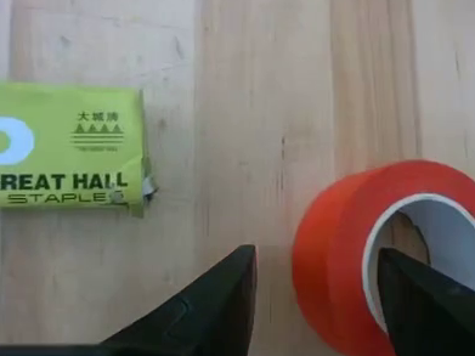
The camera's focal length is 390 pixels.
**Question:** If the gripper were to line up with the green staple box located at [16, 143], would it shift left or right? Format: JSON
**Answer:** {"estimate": "left"}

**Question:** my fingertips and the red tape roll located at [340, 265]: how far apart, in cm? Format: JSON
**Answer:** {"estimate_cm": 2.0}

